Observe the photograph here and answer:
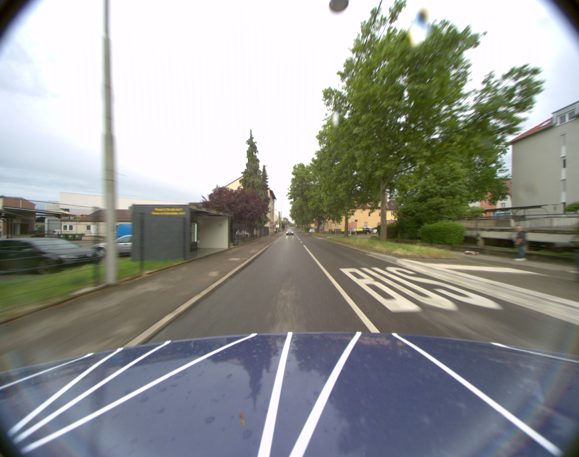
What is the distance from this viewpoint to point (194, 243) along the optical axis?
14.8 metres

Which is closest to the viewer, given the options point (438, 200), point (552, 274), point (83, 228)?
point (552, 274)

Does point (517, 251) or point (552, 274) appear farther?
point (517, 251)

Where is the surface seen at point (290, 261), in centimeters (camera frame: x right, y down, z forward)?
(-1, 158, 1045)

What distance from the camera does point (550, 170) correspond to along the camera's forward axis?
2482 centimetres

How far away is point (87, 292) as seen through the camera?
478 centimetres

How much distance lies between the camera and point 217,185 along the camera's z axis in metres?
24.0

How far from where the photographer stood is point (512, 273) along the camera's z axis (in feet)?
23.0

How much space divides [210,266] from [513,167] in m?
42.0

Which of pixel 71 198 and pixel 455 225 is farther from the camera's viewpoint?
pixel 71 198

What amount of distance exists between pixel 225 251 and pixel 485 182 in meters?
38.1

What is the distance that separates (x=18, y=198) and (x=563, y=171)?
308 feet

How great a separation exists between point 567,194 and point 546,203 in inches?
78.8

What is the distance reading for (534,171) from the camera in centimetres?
2646

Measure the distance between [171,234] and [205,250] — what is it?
631cm

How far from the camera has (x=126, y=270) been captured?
7290mm

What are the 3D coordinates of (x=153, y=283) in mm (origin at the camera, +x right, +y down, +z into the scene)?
(-3971, 1529, 5886)

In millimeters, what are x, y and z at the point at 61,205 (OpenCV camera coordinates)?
(-76227, -8452, 67664)

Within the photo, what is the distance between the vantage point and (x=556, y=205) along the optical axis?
79.3ft

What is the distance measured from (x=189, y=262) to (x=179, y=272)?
1.90m

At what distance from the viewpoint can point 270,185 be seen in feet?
130

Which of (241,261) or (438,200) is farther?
(438,200)

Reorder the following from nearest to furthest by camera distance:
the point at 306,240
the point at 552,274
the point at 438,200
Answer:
the point at 552,274 → the point at 438,200 → the point at 306,240
